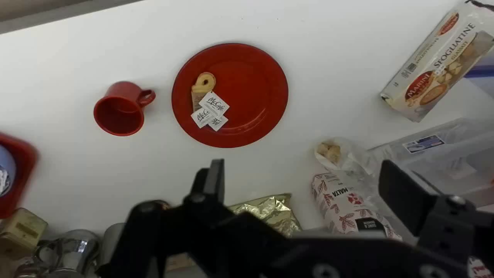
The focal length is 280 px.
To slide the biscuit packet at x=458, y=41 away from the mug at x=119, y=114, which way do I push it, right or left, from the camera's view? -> Right.
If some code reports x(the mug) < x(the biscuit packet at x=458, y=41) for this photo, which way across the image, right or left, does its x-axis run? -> Right.
